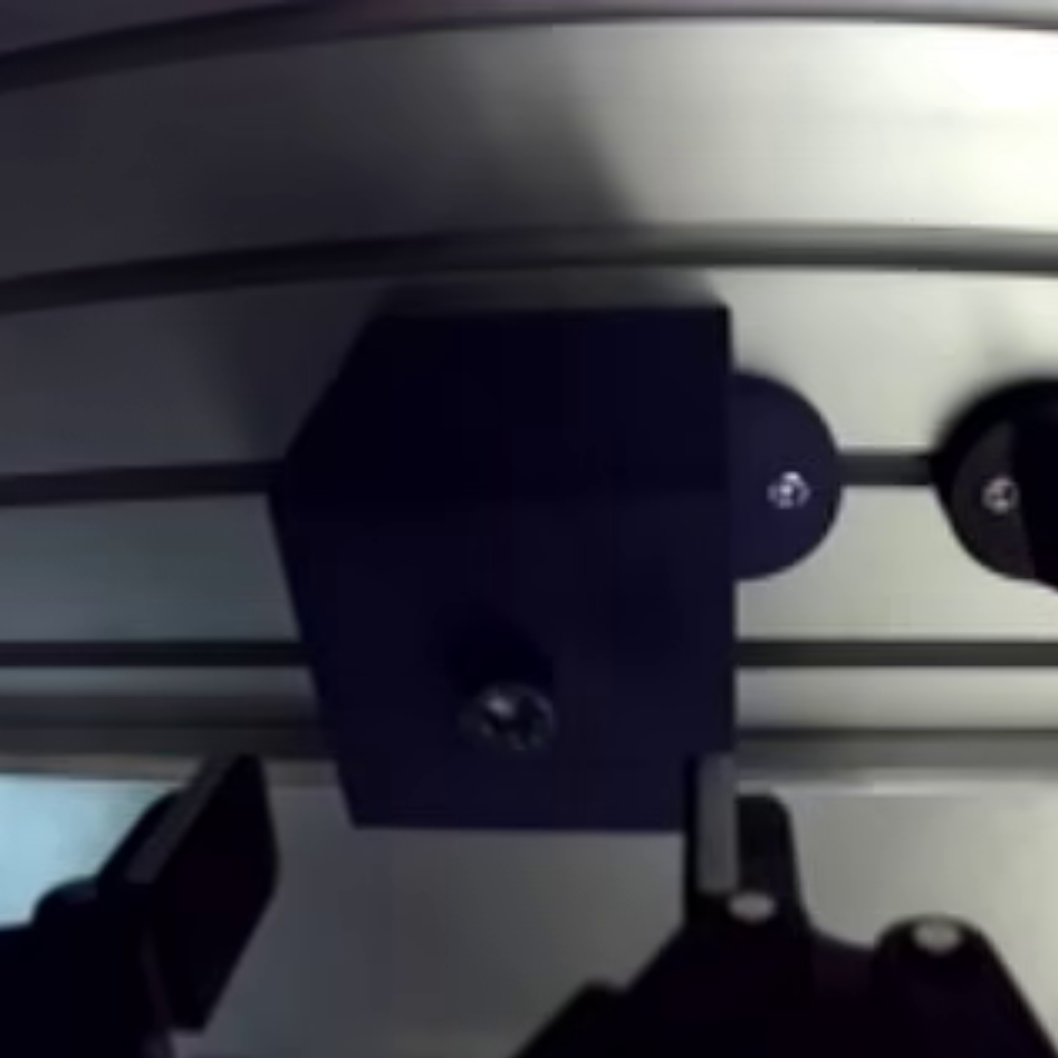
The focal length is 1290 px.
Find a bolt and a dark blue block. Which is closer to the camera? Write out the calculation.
Bolt: at (513, 711), depth ≈ 21.7 cm
Dark blue block: at (497, 500), depth ≈ 19.6 cm
Comparison: 19.6 < 21.7
Answer: dark blue block
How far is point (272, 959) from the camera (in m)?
0.373
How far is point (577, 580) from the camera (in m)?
0.204
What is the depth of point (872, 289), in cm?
24.2
